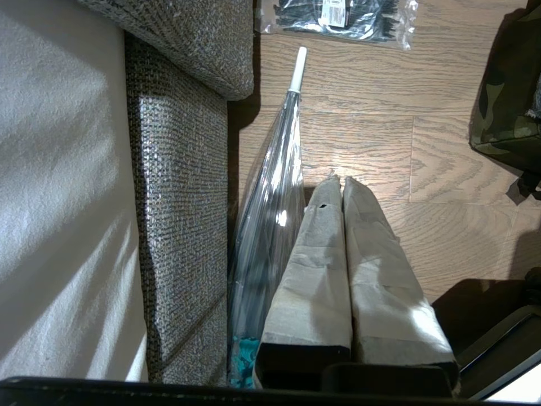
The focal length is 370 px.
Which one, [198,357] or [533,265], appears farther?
[533,265]

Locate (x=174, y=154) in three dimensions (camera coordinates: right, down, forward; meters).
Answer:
(-0.074, -0.037, 0.293)

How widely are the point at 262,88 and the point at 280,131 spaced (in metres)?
0.077

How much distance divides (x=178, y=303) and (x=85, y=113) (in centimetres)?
17.1

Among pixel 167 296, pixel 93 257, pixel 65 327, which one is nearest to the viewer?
pixel 65 327

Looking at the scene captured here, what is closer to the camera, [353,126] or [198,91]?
[198,91]

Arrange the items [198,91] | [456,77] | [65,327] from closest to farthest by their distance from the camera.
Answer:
[65,327] < [198,91] < [456,77]

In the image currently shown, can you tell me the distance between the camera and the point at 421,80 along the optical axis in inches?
21.14

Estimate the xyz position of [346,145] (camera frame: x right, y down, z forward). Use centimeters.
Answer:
(11.7, -8.8, 55.6)

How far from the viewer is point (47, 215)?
17.1 centimetres

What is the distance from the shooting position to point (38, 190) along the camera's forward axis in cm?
16.7

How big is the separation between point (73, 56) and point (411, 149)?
473 millimetres

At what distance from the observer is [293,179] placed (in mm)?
551

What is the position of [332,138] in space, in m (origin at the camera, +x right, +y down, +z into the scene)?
(0.096, -0.099, 0.558)

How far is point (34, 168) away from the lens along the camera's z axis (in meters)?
0.166

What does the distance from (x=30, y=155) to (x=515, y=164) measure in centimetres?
57.0

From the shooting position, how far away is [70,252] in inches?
7.38

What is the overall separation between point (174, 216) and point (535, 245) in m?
0.544

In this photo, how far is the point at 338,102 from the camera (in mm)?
554

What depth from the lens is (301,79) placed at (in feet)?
1.790

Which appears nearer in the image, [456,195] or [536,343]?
[536,343]

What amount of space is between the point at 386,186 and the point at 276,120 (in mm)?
196

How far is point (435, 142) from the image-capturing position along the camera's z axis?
1.770 ft
